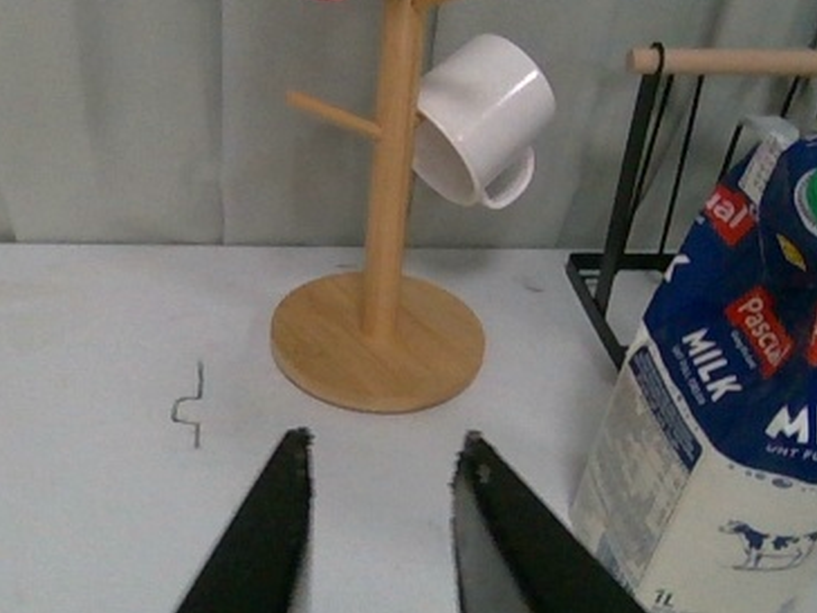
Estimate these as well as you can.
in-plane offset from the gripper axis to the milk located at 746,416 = 0.15 m to the right, then 0.13 m down
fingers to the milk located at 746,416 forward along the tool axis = 0.15 m
